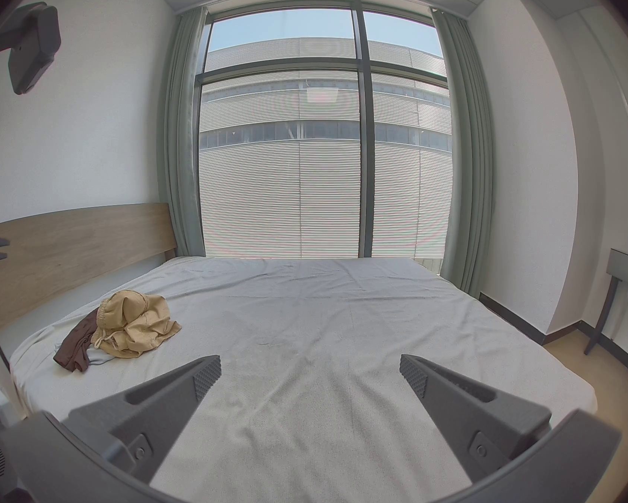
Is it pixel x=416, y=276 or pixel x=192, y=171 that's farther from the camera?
Between pixel x=416, y=276 and pixel x=192, y=171, the greater distance from the camera belongs to pixel x=192, y=171.
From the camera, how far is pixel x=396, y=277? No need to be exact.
Pixel x=396, y=277 sits 105 cm from the camera.
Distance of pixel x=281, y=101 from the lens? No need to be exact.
Pixel x=281, y=101 is at a depth of 137 cm.
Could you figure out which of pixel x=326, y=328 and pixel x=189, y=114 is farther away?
Between pixel x=326, y=328 and pixel x=189, y=114, the one lying at greater depth is pixel x=189, y=114.
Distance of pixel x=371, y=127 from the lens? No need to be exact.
The range from the camera to pixel x=371, y=127 is 130 cm.
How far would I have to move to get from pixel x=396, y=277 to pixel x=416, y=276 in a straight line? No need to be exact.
Straight-line distance, pixel x=396, y=277 to pixel x=416, y=276: 14 cm.
